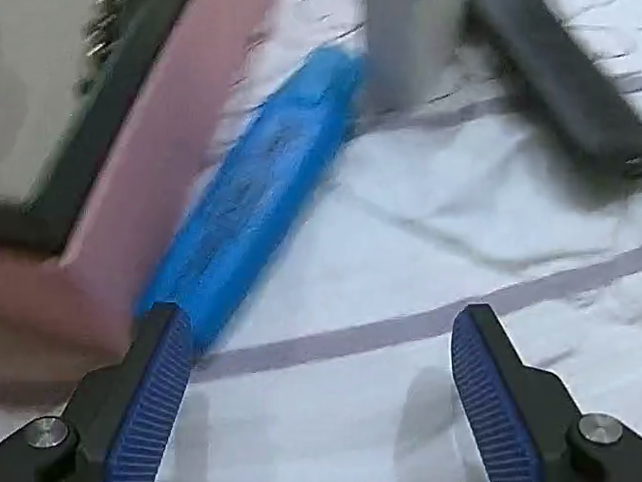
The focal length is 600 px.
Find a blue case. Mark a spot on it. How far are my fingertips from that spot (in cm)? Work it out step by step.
Where the fingertips would meet: at (323, 332), depth ≈ 12.9 cm
Blue case: at (267, 175), depth ≈ 15.4 cm
Forward = object depth - fingertip depth = 15.4 - 12.9 = 2.5 cm
Right of the fingertips ≈ -1.4 cm
Down from the fingertips ≈ -3.5 cm
Total distance = sqrt(forward^2 + right^2 + down^2) = sqrt(2.5^2 + (-1.4)^2 + (-3.5)^2) = 4.5 cm
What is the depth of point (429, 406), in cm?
11.9
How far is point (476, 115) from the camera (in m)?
0.181
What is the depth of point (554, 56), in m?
0.180
